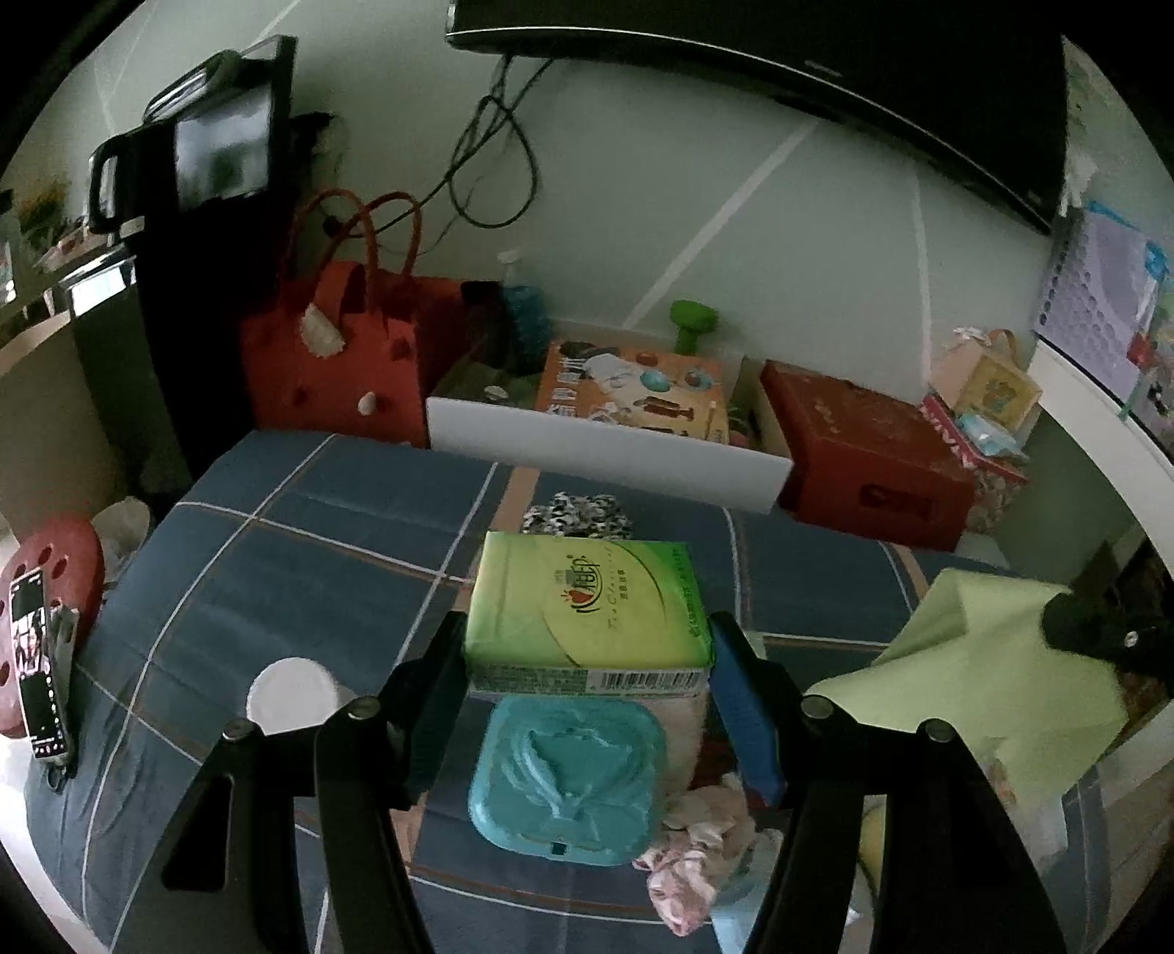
Is the pink fabric seen at 706,833 found to the left or right of the red bag seen at 405,326 in this wrist-cam image? Answer: right
Check this for me: is the green tissue pack narrower than 4 cm? Return a boolean. Answer: false
If the green tissue pack is your reference, is the red bag seen at 405,326 up or down in this image? Answer: up
vertically in the picture, does the pink fabric seen at 706,833 go down or up to reach the red bag seen at 405,326? Answer: up
To reach the green tissue pack, which is stationary, would the red bag seen at 405,326 move closer to the camera or farther from the camera? Answer: closer
Is the pink fabric seen at 706,833 at a larger or smaller distance from the camera than the green tissue pack? Say farther or closer. Answer: farther
